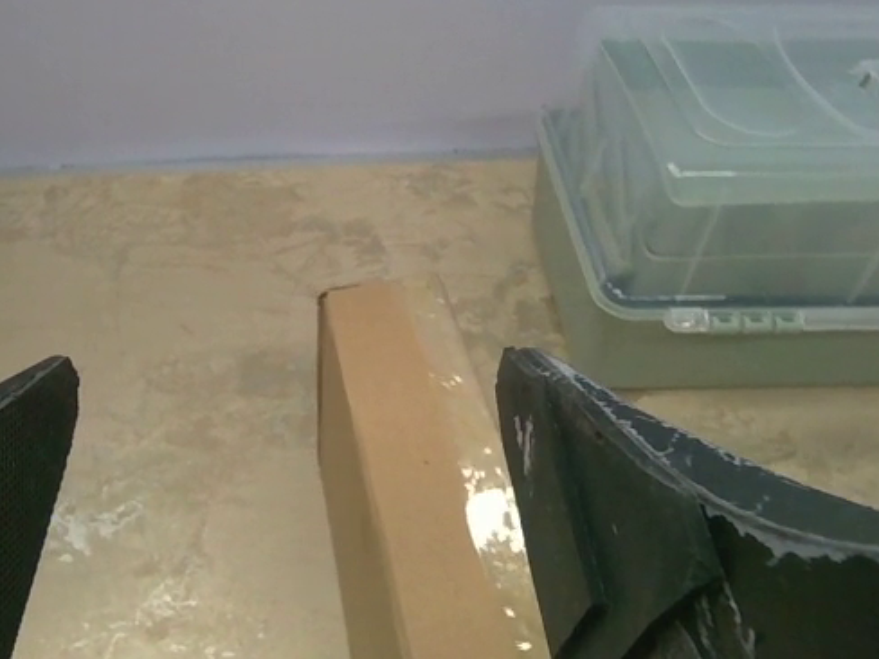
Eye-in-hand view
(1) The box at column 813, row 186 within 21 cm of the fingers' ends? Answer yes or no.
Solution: No.
